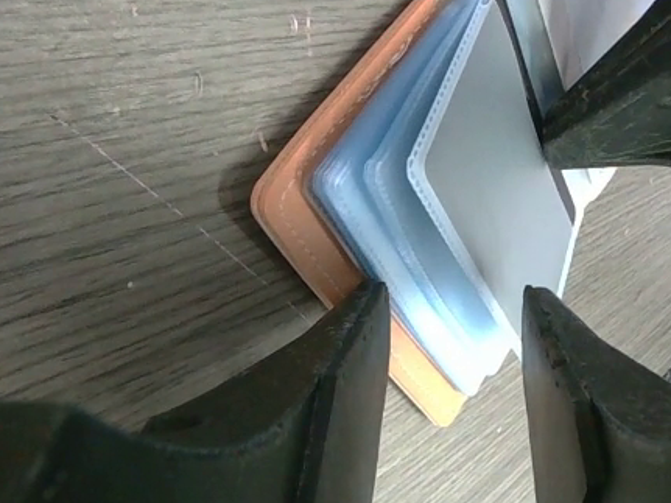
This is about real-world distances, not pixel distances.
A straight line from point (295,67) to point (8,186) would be 5 centimeters long.
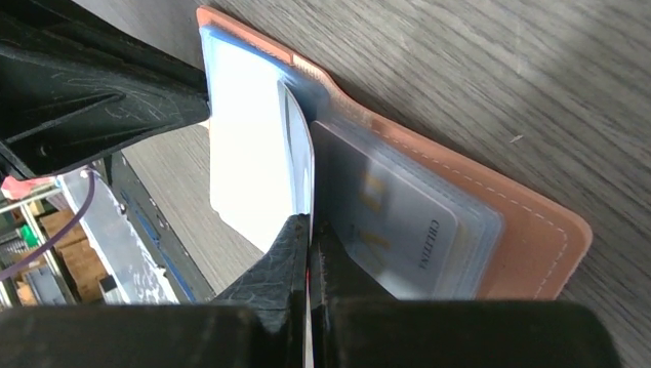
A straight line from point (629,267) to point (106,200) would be 57 centimeters long.
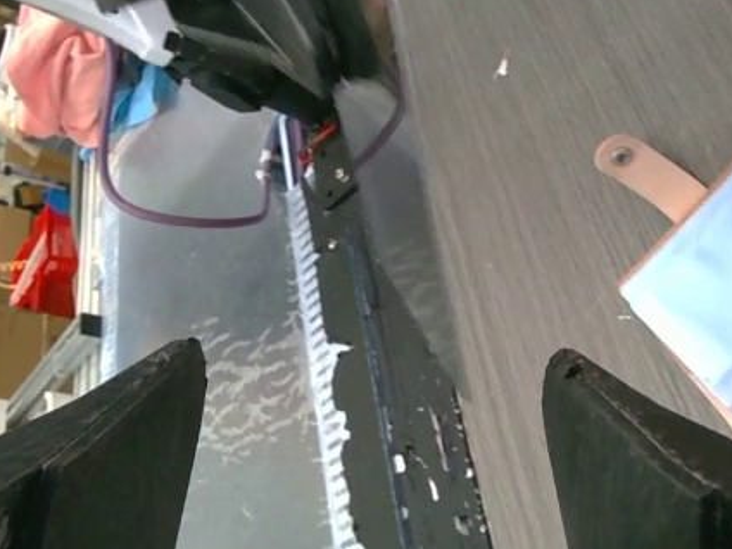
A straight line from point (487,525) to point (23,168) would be 407 centimeters long.
